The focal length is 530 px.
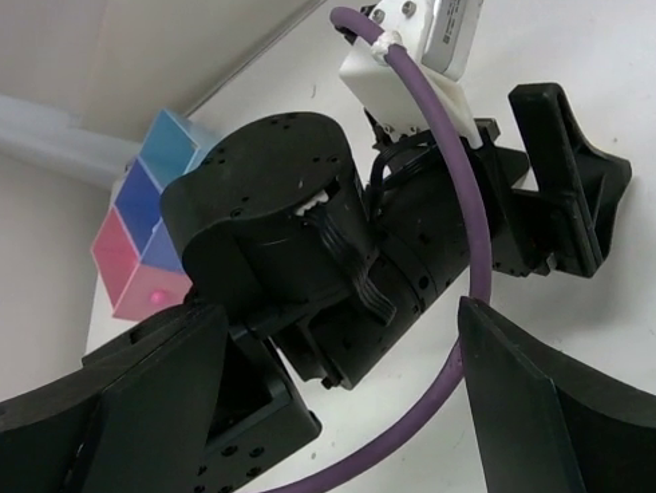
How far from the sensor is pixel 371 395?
1.325ft

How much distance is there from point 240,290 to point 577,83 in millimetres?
281

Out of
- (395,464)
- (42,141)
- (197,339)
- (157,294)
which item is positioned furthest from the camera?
(42,141)

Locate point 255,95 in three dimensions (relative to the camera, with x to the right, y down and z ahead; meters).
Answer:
(-0.091, -0.189, 0.671)

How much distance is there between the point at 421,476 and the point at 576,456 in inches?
12.40

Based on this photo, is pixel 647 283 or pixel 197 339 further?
pixel 647 283

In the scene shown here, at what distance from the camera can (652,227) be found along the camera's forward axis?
0.286 m

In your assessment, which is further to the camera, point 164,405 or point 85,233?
point 85,233

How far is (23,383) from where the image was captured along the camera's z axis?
83.1 centimetres

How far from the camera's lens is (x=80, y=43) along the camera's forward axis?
760mm

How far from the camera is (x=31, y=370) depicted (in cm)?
84.5

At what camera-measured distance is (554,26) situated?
36.8 cm

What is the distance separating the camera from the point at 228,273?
183mm

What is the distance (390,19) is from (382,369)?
265 millimetres

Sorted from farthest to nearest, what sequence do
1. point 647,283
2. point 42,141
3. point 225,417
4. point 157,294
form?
point 42,141
point 157,294
point 647,283
point 225,417

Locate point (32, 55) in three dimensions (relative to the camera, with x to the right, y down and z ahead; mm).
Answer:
(-425, -276, 782)

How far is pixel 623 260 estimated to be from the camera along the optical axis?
293 millimetres

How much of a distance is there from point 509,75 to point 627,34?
0.084 meters

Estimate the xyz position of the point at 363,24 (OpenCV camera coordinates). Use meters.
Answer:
(0.014, -0.090, 0.213)

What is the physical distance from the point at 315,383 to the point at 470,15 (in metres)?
0.325

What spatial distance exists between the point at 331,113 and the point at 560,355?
1.549ft

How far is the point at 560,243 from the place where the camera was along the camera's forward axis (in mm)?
252

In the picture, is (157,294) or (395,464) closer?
(395,464)
